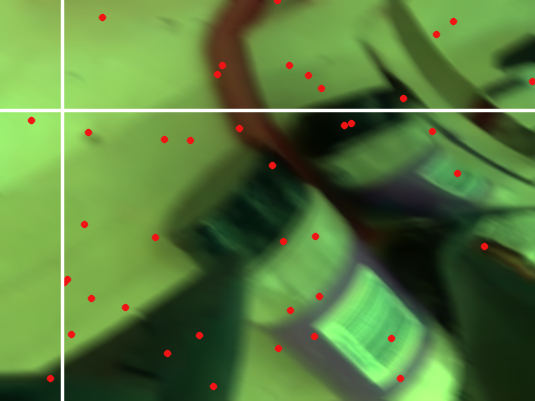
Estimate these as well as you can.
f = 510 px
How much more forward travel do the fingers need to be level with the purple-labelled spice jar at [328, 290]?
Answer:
38 millimeters
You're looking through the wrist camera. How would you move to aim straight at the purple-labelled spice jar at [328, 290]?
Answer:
left by 2 millimeters; down by 30 millimeters
